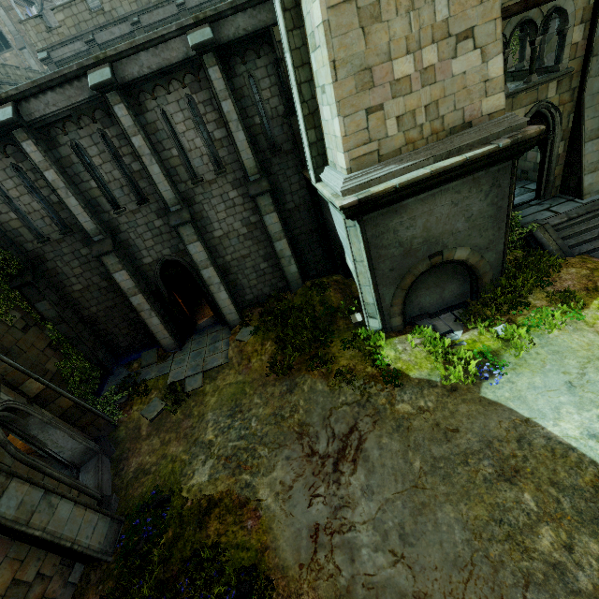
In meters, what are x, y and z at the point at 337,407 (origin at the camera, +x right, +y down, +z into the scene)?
(1.12, 3.18, 8.81)

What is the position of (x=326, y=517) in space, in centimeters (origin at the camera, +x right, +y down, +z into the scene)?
(61, 500, 688)

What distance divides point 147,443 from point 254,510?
17.2 ft

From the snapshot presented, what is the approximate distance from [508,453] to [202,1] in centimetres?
2883

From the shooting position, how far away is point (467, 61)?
7.00m

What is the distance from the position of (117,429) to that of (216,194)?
9.77 metres

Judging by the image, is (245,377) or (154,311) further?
(154,311)

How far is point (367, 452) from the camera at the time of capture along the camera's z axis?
25.3ft

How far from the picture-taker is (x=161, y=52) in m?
9.24

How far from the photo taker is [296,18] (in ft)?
24.4

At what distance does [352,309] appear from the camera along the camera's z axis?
11.5 m

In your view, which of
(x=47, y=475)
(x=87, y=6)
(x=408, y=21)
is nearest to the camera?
(x=408, y=21)

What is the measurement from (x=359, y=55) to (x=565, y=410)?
926cm

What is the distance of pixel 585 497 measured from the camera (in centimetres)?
575

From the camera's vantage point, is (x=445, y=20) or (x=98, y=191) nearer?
(x=445, y=20)

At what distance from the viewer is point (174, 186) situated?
11.1m

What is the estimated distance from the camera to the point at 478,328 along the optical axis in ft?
30.8

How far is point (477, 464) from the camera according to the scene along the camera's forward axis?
6.75 metres

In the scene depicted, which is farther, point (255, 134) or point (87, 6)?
point (87, 6)

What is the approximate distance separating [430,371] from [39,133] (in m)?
14.6

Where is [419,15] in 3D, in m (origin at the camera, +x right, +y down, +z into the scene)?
(2.59, -6.13, 6.46)

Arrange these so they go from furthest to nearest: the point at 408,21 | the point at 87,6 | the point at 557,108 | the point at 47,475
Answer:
1. the point at 87,6
2. the point at 557,108
3. the point at 47,475
4. the point at 408,21

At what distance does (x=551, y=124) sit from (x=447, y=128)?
6.48 metres
